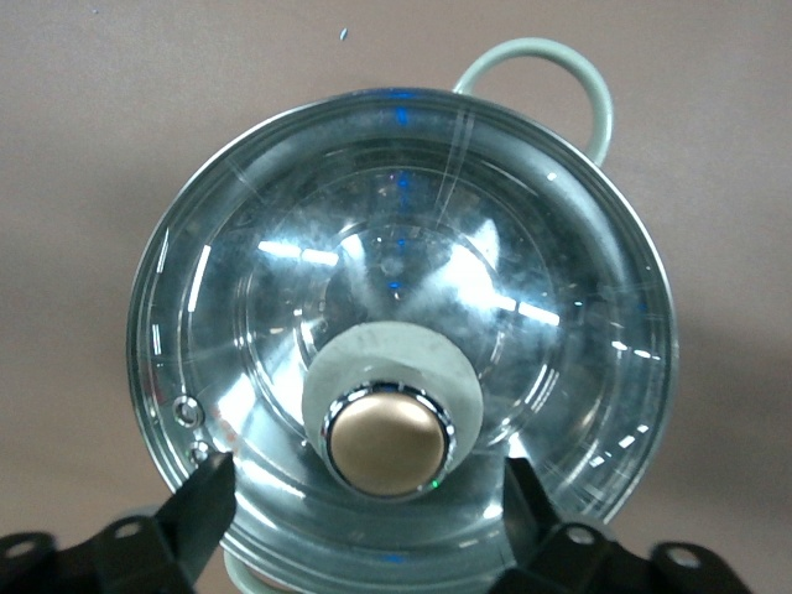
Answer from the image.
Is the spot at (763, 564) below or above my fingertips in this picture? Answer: Below
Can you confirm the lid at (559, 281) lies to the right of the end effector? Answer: Yes
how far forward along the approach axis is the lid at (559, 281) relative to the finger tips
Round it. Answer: 3 inches
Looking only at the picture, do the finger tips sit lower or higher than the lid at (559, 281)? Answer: Lower
